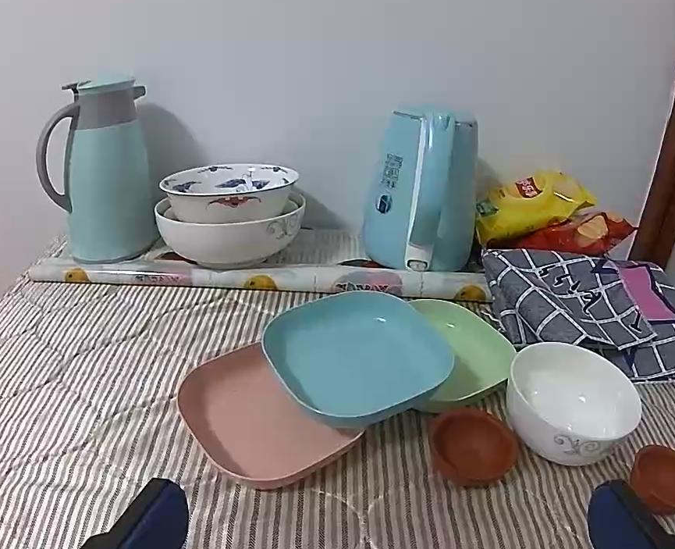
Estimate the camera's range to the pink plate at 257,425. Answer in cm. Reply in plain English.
Roughly 37.5 cm.
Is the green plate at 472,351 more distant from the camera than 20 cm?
yes
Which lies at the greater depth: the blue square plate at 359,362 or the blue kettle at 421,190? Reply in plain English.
The farther one is the blue kettle.
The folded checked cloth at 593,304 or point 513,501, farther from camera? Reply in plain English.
The folded checked cloth at 593,304, by depth.
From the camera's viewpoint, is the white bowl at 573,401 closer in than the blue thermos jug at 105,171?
yes
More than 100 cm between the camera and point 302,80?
no
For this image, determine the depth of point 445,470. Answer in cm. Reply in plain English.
The camera is 32.1 cm from point 445,470.
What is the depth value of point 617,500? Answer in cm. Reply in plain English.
Maybe 8.4 cm.
